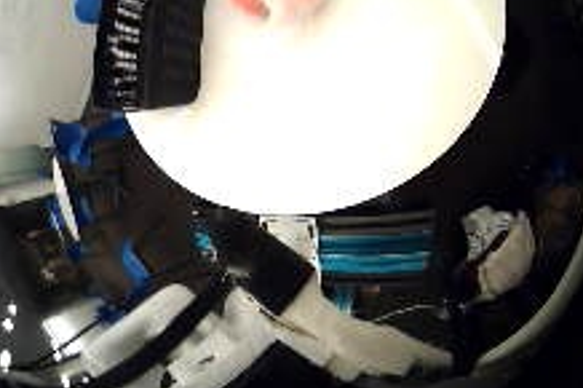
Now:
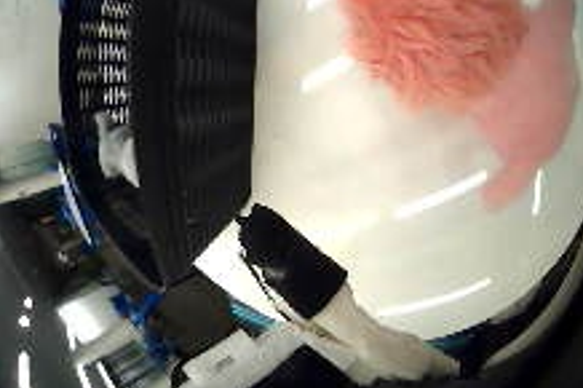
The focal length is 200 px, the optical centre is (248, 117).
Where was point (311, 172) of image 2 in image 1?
[225, 61]
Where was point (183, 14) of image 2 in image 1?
out of view
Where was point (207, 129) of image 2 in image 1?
[176, 33]
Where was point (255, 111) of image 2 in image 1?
[202, 40]
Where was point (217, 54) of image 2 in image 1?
[183, 8]
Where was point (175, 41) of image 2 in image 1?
out of view
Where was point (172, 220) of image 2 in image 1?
[156, 58]
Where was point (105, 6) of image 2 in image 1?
[126, 1]
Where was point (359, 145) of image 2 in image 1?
[243, 42]
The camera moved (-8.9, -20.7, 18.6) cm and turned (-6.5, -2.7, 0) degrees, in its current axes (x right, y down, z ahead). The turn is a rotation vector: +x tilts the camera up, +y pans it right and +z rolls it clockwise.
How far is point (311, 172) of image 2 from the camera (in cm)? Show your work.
Match in image 1: (225, 61)
Lens distortion: small
With the camera's turn undone = (225, 61) rotated by (6.5, 2.7, 0) degrees = (234, 36)
Disparity in y = 36 − 172 = -136 px
Pixels from centre = 36 − 117 = -81 px
Depth = (focal length × move down − pixels from centre × move ahead) ÷ disparity = (200 × (-20.7) − (-81) × 18.6) ÷ (-136) = (-4140 − (-1506.6)) ÷ (-136) = -2633.4 ÷ (-136) = 19.4 cm
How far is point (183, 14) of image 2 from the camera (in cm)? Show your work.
Match in image 1: out of view, so can't triangulate
Depth by eye ≈ 11.2 cm
